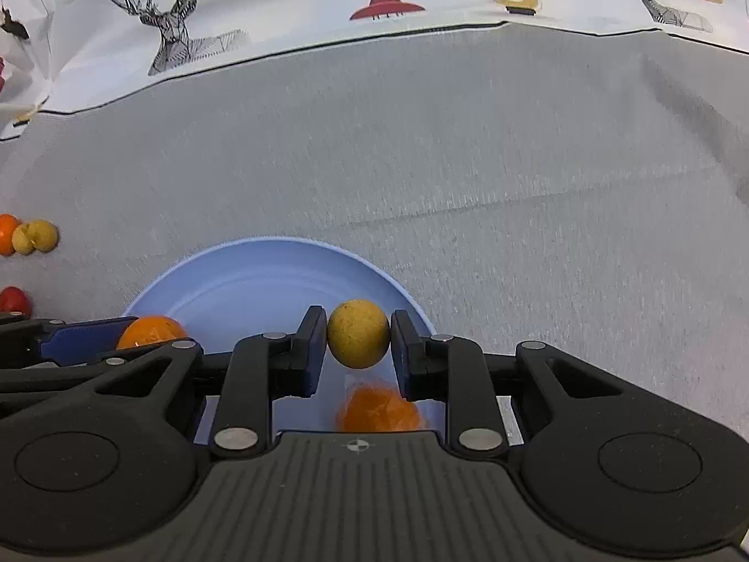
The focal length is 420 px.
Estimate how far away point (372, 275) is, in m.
0.219
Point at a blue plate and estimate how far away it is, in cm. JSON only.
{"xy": [250, 285], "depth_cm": 23.9}
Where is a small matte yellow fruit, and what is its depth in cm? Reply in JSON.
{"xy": [358, 333], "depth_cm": 13.1}
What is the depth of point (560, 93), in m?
0.312
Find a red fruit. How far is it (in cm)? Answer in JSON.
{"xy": [13, 300], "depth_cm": 23.8}
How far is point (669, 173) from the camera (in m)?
0.256
